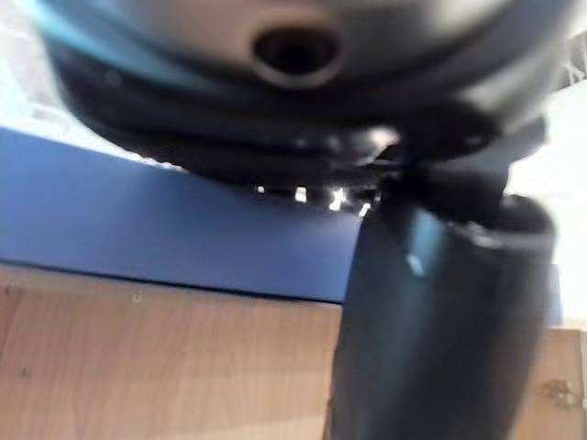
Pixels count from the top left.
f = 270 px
### Along the viewing direction, how far away is the spot at x=326, y=283? Use inches. Answer in a sentence.
From the viewpoint of this photo, the spot at x=326, y=283 is 3.4 in away.

### Work out how far the spot at x=419, y=418 is from the camera's viewpoint. Use inches. Answer in a sentence.
Along the camera's viewing axis, the spot at x=419, y=418 is 2.3 in out.

### What is the distance between the spot at x=384, y=307 and the spot at x=326, y=283, measured point to point? Use inches. Answer in a sentence.
Taking depth into account, the spot at x=384, y=307 and the spot at x=326, y=283 are 1.1 in apart.

